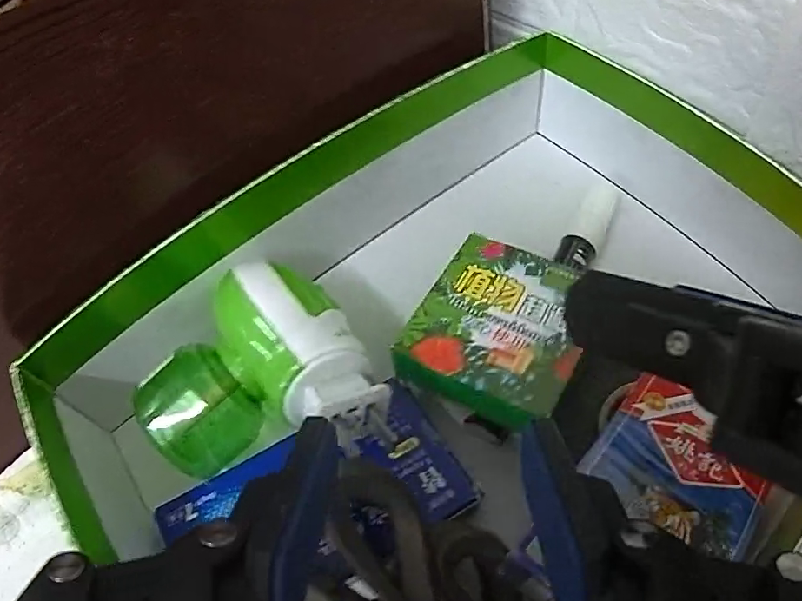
**Would the green-and-white plug-in vaporizer appear on the left or right if this photo were shown unmirrored?
[1] right [2] left**
[2]

**To get the green-and-white plug-in vaporizer out of the picture by the longest sideways route, do I slide it left or right?
[1] right [2] left**
[1]

